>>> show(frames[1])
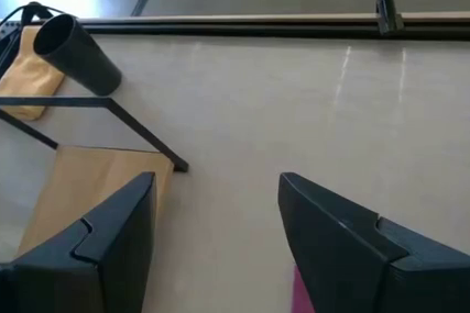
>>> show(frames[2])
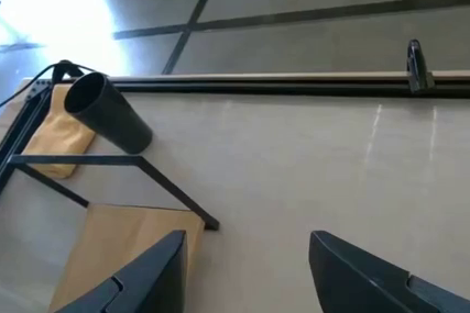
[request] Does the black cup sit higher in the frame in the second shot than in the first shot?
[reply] no
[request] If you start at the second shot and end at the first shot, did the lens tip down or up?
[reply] down
